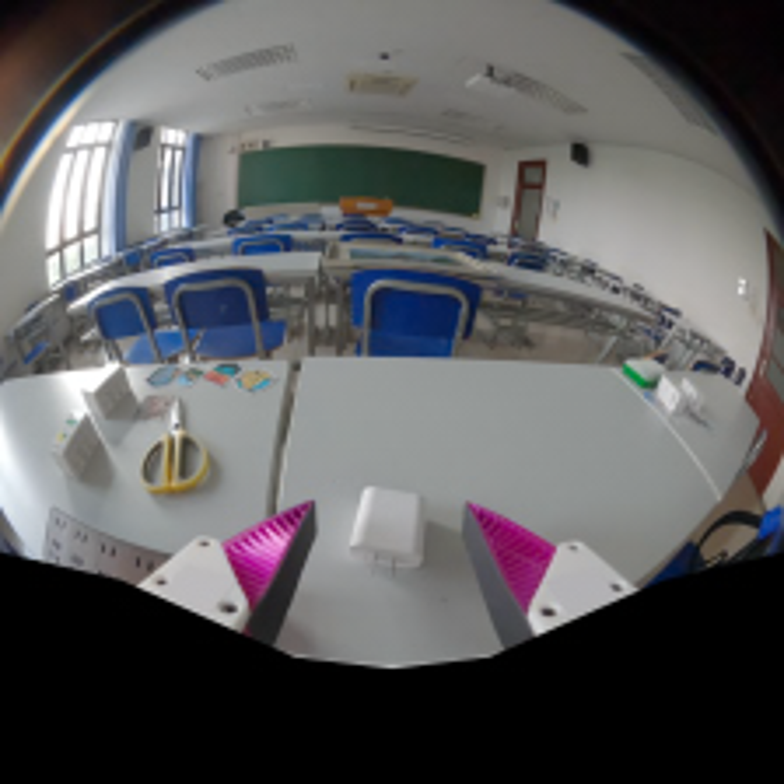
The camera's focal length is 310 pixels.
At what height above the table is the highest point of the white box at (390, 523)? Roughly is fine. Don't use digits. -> four centimetres
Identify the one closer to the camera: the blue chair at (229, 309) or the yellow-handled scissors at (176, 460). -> the yellow-handled scissors
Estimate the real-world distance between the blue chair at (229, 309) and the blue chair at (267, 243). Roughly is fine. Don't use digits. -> ninety-seven centimetres
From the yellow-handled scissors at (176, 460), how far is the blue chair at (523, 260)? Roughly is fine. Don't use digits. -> two hundred twenty-one centimetres
